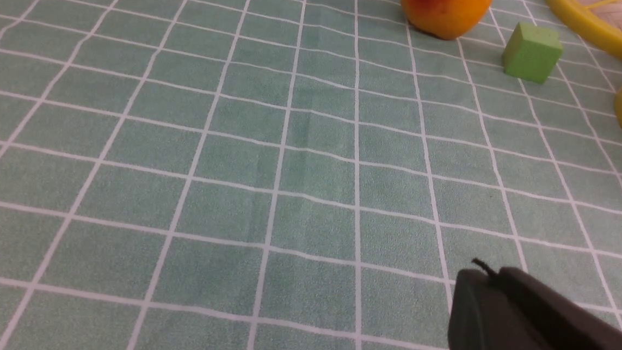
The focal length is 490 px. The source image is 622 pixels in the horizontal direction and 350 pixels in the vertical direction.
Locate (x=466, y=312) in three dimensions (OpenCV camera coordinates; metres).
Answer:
(0.033, 0.029, 0.106)

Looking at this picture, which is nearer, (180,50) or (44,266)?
(44,266)

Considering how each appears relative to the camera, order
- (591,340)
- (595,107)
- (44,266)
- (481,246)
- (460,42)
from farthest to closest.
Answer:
(460,42) → (595,107) → (481,246) → (44,266) → (591,340)

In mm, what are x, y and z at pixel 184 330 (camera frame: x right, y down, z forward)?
(-55, 67, 211)

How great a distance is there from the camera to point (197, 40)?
0.370 m

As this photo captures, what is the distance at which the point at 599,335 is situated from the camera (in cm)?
9.0

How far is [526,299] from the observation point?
3.96 inches

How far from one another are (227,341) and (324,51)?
0.255 m

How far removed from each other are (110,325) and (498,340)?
0.170 m

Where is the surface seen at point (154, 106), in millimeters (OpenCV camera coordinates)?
(-98, -43, 308)

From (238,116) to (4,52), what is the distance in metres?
0.155

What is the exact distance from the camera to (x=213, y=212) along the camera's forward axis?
0.849ft

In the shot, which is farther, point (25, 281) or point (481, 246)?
point (481, 246)

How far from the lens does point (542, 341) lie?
8.9 centimetres

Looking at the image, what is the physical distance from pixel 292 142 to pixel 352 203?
2.28 inches

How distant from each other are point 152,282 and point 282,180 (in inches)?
3.77

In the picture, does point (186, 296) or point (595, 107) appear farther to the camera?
point (595, 107)

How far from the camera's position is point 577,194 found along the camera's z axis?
1.099 ft

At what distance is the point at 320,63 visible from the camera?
15.01 inches

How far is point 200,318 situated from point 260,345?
0.096 feet

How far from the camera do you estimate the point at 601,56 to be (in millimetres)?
500

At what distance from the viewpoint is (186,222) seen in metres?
0.251

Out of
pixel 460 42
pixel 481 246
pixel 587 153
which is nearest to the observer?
pixel 481 246
